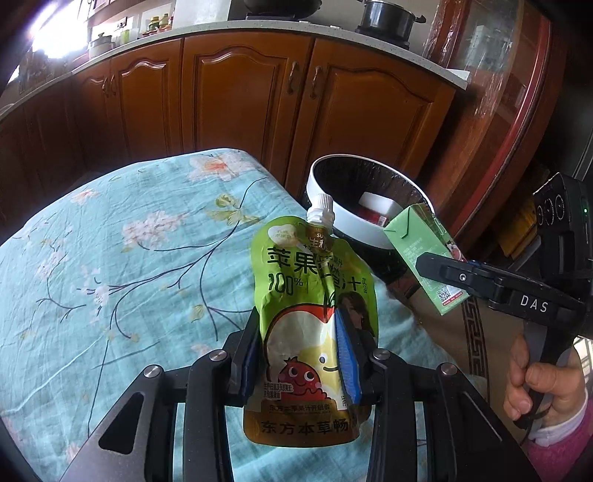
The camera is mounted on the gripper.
pixel of the white spout = (321, 211)
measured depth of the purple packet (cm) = No purple packet in this image.
